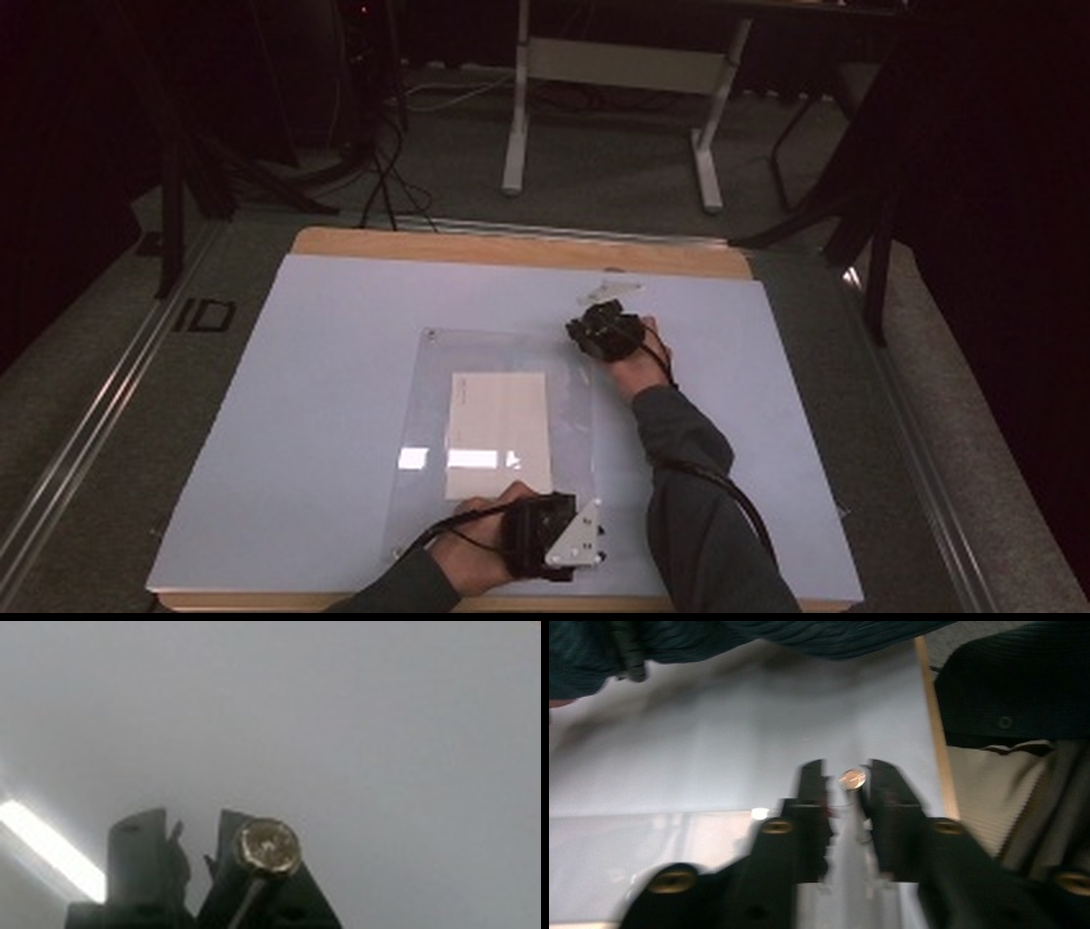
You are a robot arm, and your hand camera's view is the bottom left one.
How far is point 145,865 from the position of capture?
0.088 metres

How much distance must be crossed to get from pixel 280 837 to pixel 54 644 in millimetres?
104

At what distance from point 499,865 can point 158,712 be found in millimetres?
82

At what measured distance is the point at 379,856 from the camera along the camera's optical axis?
15.0 centimetres

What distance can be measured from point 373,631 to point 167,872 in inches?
4.76

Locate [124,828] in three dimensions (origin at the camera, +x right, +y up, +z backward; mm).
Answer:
(-22, -8, -99)

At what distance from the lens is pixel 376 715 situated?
0.568 feet

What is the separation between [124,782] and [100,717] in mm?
19

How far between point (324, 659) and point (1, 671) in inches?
3.19

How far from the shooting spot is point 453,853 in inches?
6.11

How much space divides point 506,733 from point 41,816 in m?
0.115

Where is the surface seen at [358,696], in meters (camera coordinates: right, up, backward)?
(0.020, 0.019, -0.175)

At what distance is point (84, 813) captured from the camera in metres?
0.137

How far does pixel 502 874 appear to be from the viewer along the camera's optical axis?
155mm

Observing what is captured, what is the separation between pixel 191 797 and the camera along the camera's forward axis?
14.6cm

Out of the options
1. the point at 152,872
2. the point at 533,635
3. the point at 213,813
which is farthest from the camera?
the point at 533,635

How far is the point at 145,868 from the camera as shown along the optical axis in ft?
0.287

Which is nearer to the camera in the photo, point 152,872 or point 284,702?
point 152,872

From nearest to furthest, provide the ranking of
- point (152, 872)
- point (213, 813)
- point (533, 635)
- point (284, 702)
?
point (152, 872)
point (213, 813)
point (284, 702)
point (533, 635)

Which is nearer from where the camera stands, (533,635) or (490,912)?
(490,912)

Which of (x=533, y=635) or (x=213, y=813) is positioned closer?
(x=213, y=813)

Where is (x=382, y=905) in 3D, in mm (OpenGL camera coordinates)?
(22, -27, -143)

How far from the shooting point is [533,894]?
0.506 feet
